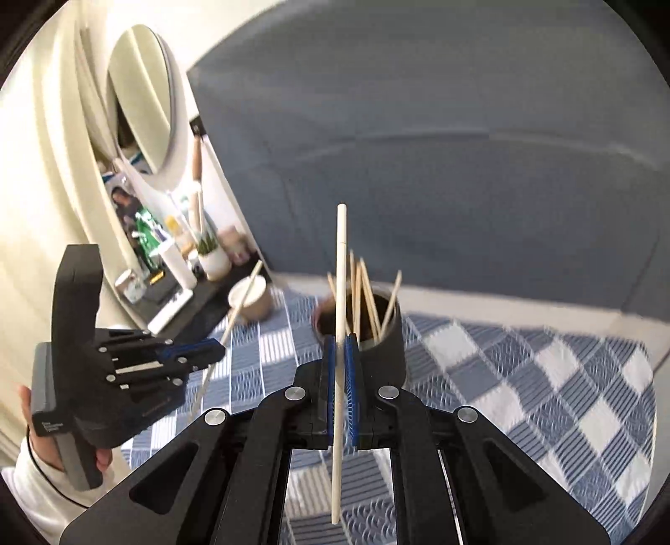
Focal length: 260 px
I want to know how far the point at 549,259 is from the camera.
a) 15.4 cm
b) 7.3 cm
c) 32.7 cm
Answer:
c
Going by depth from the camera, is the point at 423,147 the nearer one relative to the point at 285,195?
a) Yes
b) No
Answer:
a
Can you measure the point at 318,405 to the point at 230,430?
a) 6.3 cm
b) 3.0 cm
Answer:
b
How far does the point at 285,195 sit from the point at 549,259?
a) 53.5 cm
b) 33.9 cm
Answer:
a
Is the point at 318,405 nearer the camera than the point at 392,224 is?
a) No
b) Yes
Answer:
b
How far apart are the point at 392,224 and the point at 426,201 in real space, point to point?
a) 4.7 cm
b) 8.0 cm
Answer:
b
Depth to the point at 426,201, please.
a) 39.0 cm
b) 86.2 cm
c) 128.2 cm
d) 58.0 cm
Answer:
a
